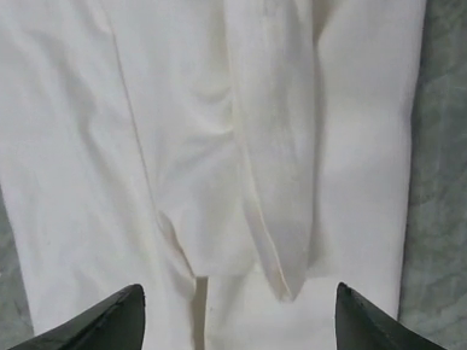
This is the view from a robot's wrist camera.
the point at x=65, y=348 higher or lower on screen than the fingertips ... lower
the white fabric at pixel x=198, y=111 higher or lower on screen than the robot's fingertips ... higher
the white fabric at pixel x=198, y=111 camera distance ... 23.9 centimetres
